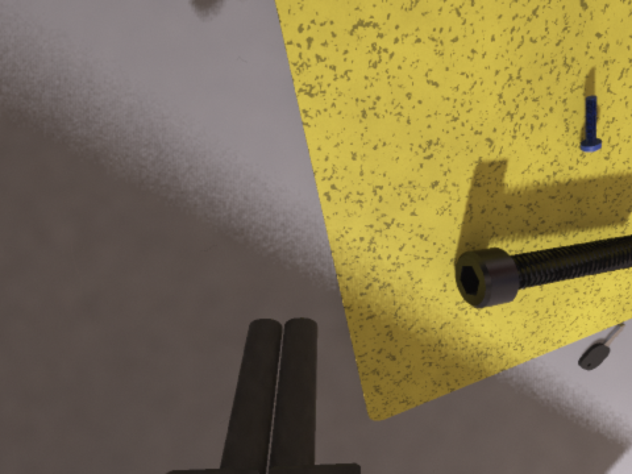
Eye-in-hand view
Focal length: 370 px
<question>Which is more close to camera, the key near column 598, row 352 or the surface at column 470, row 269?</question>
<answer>Of the key near column 598, row 352 and the surface at column 470, row 269, nearest the camera position is the surface at column 470, row 269.</answer>
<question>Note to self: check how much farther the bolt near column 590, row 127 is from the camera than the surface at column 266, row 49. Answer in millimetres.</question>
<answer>The difference in camera distance, the bolt near column 590, row 127 minus the surface at column 266, row 49, is 39 mm.</answer>
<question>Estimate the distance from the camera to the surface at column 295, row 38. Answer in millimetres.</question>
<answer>Seen from the camera, the surface at column 295, row 38 lies at a depth of 135 mm.</answer>
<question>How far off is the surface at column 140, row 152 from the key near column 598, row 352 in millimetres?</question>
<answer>distance from the key near column 598, row 352 to the surface at column 140, row 152 is roughly 351 mm</answer>
